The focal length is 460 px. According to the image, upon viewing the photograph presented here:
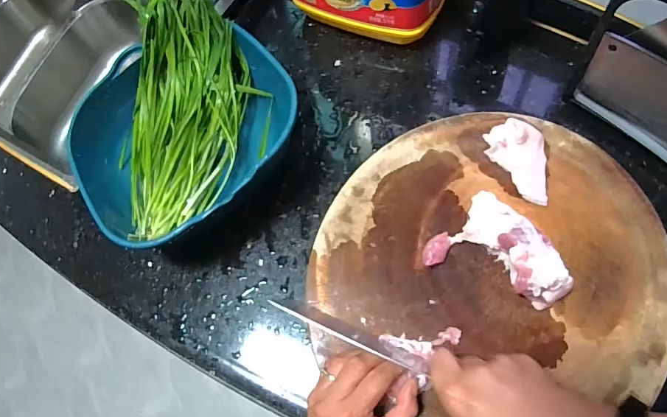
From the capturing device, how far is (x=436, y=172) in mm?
449

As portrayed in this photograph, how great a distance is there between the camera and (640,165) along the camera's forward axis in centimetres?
45.8

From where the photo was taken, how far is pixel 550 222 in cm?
41.7

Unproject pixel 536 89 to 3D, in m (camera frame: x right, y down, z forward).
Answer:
(0.253, -0.152, 0.515)

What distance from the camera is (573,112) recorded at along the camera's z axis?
49.8cm

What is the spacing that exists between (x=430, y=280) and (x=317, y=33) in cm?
36.6

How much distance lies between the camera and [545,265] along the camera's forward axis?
35.3cm

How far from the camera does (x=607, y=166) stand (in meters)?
0.427

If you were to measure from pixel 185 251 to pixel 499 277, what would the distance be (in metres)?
0.338

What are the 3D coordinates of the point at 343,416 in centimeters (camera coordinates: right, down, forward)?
(0.7, 16.0, 32.4)

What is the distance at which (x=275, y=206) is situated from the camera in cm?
50.5

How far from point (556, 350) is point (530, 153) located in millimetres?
199

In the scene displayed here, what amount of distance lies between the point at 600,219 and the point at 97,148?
0.570m

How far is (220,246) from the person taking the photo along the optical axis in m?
0.494

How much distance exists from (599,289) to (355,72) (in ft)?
1.243

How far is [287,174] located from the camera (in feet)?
1.696

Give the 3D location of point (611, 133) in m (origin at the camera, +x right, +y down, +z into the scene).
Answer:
(0.340, -0.096, 0.480)
